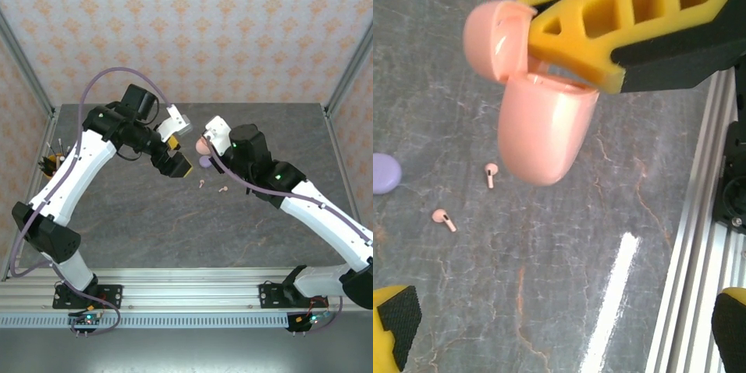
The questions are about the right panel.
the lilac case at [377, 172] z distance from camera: 0.35 metres
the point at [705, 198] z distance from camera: 0.48 metres
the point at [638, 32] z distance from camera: 0.08 metres
